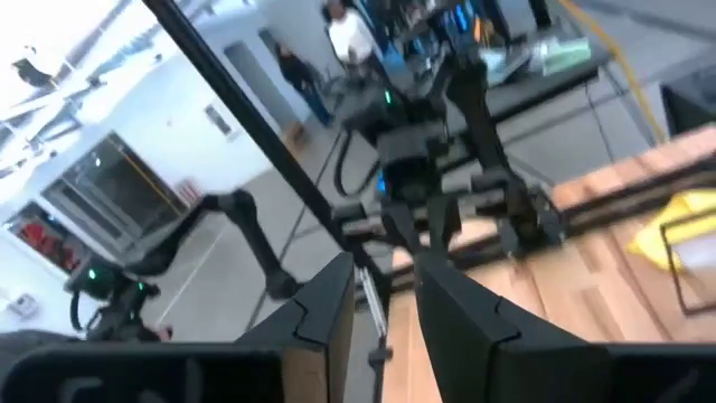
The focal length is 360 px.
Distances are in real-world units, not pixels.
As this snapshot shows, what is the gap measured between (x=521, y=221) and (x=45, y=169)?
5.087 meters

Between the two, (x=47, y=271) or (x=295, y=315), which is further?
(x=47, y=271)

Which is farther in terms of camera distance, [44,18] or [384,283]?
[44,18]

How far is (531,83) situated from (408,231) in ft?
2.995

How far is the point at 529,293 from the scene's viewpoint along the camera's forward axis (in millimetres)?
704

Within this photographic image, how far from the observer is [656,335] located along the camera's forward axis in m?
0.530

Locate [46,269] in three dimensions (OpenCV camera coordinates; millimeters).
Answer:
(-2017, 420, 2359)

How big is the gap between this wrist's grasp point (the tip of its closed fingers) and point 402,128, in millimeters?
308

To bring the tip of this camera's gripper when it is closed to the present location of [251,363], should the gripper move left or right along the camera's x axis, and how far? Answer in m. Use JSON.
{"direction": "left", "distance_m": 0.021}

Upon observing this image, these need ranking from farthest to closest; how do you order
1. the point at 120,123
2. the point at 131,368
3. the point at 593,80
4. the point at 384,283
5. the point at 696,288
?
the point at 120,123
the point at 593,80
the point at 384,283
the point at 696,288
the point at 131,368

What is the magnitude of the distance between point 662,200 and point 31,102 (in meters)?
5.363

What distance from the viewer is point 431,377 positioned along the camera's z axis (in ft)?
2.241

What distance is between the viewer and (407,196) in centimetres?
37.2

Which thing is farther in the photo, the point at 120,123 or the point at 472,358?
the point at 120,123

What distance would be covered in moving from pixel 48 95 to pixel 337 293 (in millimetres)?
5328

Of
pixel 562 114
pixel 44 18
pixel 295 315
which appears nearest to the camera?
pixel 295 315

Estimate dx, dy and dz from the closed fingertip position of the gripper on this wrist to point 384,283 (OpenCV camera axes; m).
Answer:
(0.061, 0.173, 0.777)

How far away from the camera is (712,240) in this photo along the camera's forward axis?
533mm

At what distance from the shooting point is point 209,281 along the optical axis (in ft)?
13.137

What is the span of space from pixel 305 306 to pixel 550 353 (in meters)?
0.042

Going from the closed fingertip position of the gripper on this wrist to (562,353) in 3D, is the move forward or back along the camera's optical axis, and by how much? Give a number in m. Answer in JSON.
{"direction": "back", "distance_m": 0.064}

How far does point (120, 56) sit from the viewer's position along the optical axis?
14.099ft

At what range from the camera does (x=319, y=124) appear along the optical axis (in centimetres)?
521.9

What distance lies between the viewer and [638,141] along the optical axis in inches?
82.31

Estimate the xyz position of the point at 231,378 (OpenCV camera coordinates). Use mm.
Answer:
(-12, 17, 36)

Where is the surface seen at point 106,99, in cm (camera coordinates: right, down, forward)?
(-296.2, -126.4, 430.9)

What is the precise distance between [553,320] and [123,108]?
521.1 cm
